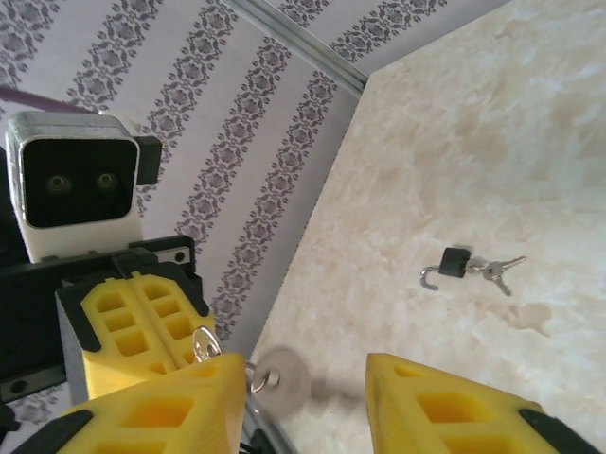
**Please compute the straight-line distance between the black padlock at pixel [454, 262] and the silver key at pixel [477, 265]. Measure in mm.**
24

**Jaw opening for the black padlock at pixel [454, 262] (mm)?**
27

